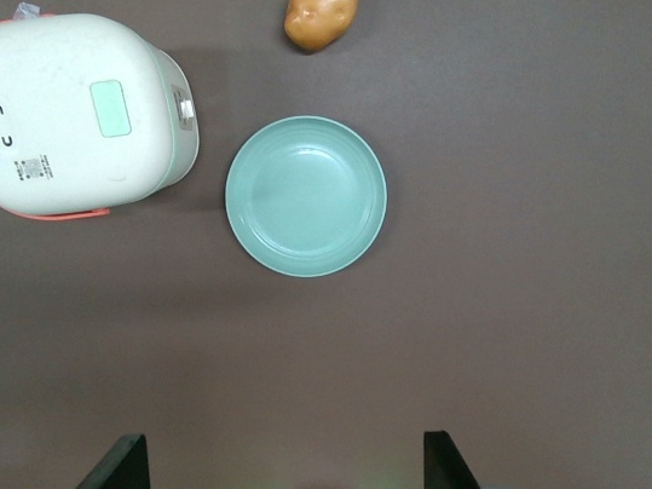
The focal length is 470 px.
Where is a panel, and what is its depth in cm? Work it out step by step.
Position in the image: (109, 107)
Opposite edges: (104, 81), (117, 135)
Size in pixels = √((117 − 104)² + (135 − 81)²) = 56 px
True size ≈ 4.4 cm
Distance = focal length × true size ÷ size in pixels = 470 × 4.4 ÷ 56 = 36.9 cm
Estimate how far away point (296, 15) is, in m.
0.49
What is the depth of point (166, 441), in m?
0.69
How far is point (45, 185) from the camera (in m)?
0.40
